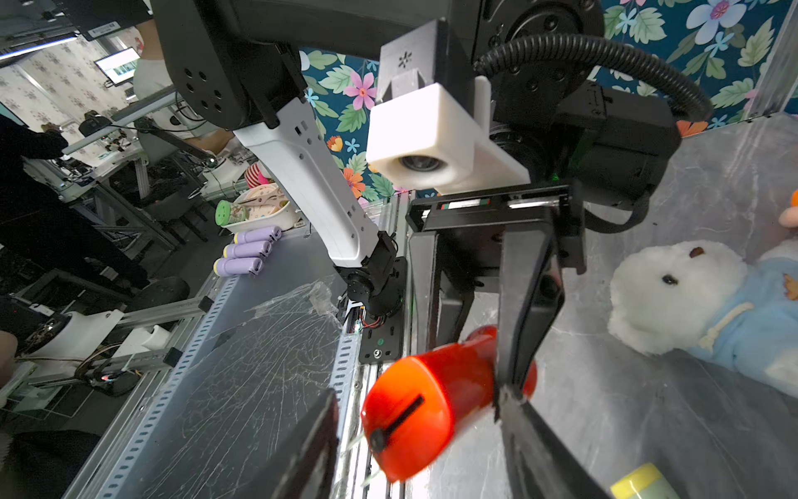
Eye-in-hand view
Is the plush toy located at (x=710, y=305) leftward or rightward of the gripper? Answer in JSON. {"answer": "right"}
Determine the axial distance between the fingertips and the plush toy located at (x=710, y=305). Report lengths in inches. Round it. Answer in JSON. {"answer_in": 6}
